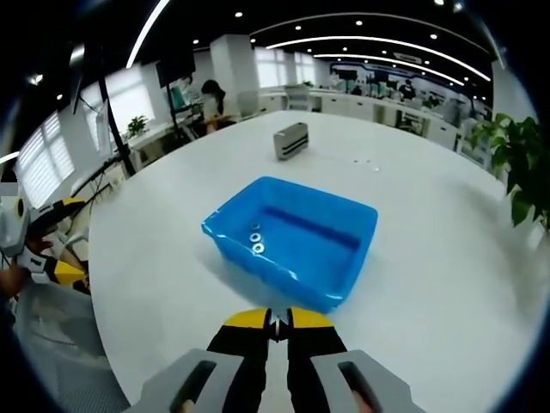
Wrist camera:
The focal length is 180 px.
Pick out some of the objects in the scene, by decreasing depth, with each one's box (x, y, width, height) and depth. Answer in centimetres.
- black monitor: [338, 70, 20, 10], 361.0 cm
- white cabinet: [259, 95, 26, 19], 281.6 cm
- gray mesh chair: [284, 84, 28, 28], 237.9 cm
- white cabinet: [321, 95, 27, 21], 207.9 cm
- green leafy plant: [127, 115, 21, 24], 195.2 cm
- white cabinet: [347, 98, 28, 23], 190.0 cm
- blue plastic bin: [202, 177, 175, 135], 22.5 cm

